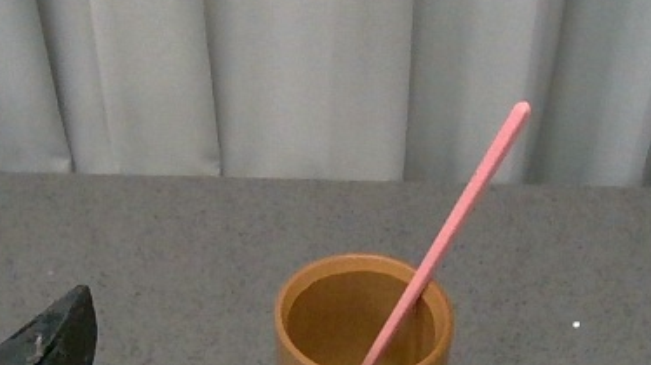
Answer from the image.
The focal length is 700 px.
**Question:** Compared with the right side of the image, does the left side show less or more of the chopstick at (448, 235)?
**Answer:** less

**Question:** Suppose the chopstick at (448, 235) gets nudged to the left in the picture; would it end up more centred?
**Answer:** yes

